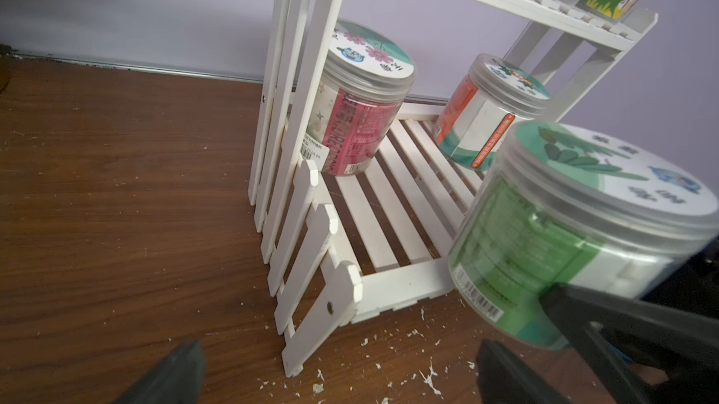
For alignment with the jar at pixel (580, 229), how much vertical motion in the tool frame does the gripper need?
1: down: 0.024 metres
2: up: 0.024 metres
2
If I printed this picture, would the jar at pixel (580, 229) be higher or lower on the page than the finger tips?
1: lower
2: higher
2
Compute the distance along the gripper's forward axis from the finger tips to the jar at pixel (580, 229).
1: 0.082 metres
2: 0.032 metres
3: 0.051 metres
2
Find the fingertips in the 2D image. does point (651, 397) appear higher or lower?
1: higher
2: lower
2
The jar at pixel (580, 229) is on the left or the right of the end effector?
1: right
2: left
1
